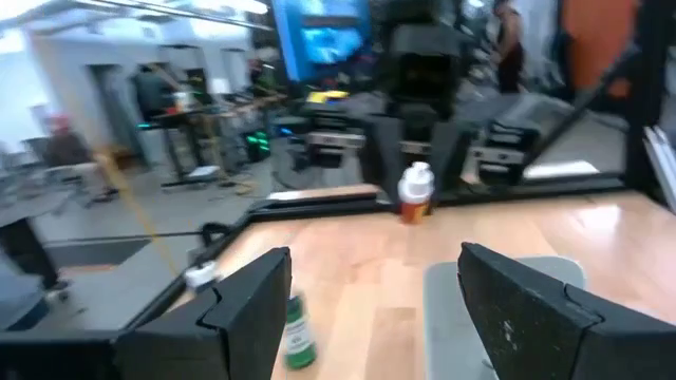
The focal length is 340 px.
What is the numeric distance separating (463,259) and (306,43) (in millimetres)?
1204

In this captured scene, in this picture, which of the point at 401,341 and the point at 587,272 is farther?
the point at 587,272

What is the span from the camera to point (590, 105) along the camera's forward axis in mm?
556

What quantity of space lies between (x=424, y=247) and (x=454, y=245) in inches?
1.79

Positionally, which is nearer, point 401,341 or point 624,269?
point 401,341

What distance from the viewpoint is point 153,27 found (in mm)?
4658

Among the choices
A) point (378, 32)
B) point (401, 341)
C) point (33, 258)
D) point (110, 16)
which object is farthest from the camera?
point (110, 16)

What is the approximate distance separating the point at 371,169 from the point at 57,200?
16.822 feet

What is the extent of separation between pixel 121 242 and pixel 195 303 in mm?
3525

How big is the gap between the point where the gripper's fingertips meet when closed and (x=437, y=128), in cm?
17.7

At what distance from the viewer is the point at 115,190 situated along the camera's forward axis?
4.513m

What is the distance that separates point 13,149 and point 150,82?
1.886 m

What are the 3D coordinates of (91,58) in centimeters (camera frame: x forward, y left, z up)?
(444.6, 327.9, 177.7)

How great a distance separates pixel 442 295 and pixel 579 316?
29.8 cm

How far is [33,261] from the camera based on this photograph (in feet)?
6.982

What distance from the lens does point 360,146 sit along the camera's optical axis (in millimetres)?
285

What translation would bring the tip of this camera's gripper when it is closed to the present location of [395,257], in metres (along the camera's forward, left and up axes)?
(0.406, -0.072, -0.076)

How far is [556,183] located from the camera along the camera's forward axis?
625mm

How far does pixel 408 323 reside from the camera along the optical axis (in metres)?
0.381

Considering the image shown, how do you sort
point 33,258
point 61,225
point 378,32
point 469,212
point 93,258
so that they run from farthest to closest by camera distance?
point 61,225
point 93,258
point 33,258
point 469,212
point 378,32

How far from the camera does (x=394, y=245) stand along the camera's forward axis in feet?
1.794

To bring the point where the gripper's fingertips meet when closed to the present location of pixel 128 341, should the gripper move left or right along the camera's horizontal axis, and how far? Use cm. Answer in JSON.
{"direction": "left", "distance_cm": 3.3}

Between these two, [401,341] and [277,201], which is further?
[277,201]

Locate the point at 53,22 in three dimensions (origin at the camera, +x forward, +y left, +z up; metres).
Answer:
(4.191, 3.557, 2.117)

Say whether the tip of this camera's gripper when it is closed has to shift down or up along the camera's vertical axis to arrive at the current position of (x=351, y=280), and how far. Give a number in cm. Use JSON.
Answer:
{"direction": "down", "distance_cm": 10.2}

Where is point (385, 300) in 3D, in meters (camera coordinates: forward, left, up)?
(0.427, -0.055, -0.133)

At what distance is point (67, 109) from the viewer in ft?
14.318
